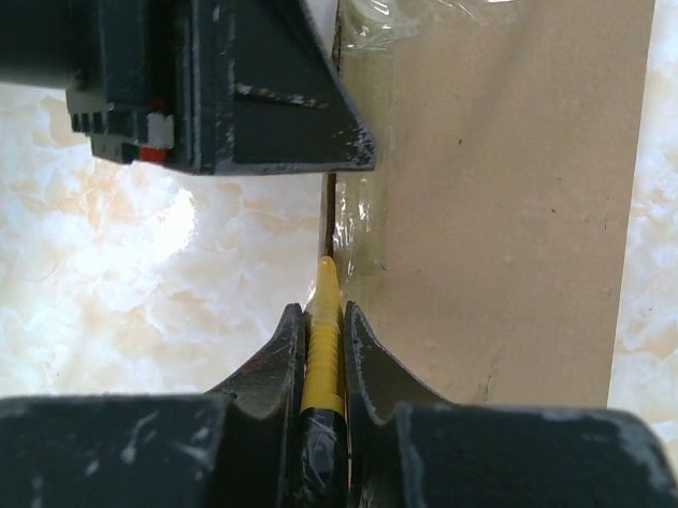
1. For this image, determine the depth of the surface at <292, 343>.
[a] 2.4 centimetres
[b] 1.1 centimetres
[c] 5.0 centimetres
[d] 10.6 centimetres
d
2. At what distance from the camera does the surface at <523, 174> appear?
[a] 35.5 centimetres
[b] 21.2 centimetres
b
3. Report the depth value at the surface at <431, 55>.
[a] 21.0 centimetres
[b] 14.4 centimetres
a
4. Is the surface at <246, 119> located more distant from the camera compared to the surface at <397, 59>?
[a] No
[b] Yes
a
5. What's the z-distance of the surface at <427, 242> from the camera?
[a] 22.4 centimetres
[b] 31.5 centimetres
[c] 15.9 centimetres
a
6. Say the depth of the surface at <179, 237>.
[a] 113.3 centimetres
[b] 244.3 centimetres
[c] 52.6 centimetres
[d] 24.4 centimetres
d
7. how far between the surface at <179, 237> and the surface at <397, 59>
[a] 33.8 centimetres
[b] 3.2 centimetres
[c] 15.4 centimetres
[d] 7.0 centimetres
c
